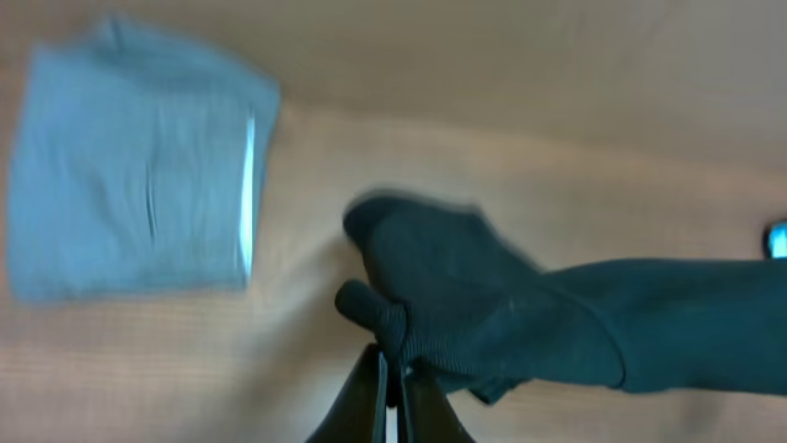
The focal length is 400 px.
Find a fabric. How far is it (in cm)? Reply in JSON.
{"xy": [145, 122], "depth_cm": 46.6}
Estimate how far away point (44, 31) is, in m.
0.488
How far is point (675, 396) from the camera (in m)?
0.552
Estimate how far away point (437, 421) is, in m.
0.060
